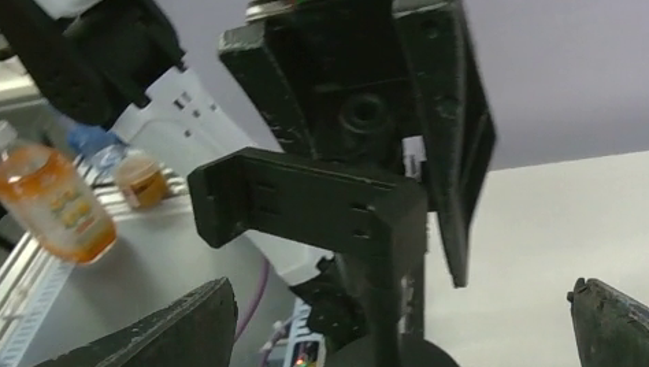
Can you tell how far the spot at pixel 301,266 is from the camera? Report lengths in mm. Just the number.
501
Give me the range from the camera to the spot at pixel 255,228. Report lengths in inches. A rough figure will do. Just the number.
8
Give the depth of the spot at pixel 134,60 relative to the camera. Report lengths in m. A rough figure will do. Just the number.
0.45
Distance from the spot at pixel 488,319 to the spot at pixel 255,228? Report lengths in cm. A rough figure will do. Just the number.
45
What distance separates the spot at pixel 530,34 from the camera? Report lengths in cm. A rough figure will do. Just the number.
69
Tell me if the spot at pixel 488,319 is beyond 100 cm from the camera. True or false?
false
